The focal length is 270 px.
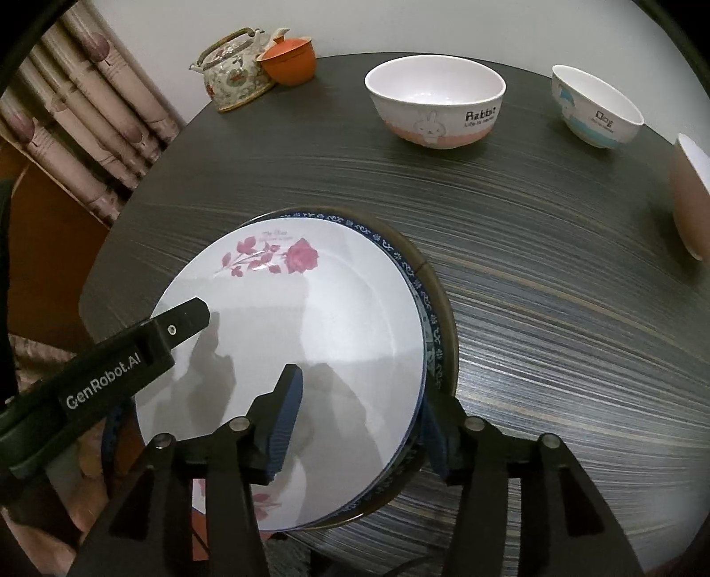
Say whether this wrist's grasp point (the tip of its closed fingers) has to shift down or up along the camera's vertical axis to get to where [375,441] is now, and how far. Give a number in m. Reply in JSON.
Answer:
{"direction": "down", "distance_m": 0.020}

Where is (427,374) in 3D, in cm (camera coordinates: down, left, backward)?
(3.1, -3.0, -10.9)

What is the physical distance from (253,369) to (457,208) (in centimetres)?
16.7

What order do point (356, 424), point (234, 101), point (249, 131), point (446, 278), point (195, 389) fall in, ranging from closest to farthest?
point (356, 424)
point (195, 389)
point (446, 278)
point (249, 131)
point (234, 101)

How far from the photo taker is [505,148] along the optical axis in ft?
0.627

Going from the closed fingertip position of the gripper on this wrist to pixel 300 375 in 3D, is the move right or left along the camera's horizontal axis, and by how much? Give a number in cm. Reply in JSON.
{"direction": "left", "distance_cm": 2.5}

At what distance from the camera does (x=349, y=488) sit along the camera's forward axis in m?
0.093

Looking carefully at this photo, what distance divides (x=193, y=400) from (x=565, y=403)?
0.709 feet

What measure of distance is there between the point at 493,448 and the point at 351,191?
0.641 ft

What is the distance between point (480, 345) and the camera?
144 millimetres

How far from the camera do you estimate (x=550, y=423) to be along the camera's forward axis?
11.7 centimetres

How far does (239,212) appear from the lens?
228 mm

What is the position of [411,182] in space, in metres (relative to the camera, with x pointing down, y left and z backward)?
(-0.091, -0.043, -0.197)

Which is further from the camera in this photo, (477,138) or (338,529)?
(477,138)

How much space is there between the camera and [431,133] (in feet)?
0.538

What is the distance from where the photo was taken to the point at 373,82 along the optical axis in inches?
6.81

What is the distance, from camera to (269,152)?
0.255 m

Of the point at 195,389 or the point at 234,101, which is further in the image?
the point at 234,101

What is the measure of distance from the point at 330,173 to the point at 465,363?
0.184m

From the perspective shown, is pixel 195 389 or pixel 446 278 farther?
pixel 446 278

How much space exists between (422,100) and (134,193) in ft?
1.527

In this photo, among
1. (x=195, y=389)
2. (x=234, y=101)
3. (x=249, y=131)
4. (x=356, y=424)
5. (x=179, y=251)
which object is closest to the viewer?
(x=356, y=424)

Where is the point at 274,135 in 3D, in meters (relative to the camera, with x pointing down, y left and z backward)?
(-0.192, 0.094, -0.268)

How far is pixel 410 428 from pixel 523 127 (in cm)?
28.7

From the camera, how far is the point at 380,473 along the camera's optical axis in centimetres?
9.4

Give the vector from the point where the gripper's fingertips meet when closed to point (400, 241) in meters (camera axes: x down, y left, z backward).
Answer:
(-0.068, -0.022, -0.013)

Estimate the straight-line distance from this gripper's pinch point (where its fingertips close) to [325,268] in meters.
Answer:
0.055
